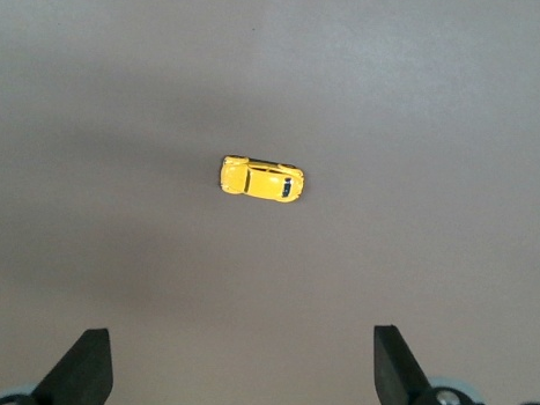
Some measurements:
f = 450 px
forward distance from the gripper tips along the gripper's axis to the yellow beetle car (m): 0.39
